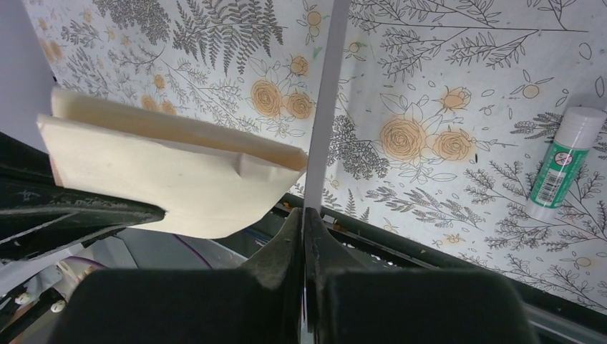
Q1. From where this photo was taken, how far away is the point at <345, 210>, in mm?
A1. 348 millimetres

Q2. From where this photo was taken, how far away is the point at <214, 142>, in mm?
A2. 117 millimetres

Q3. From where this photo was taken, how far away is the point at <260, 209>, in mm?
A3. 156 millimetres

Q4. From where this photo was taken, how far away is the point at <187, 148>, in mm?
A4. 111 millimetres

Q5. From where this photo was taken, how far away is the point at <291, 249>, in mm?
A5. 91 millimetres

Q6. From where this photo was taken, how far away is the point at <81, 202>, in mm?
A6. 136 millimetres

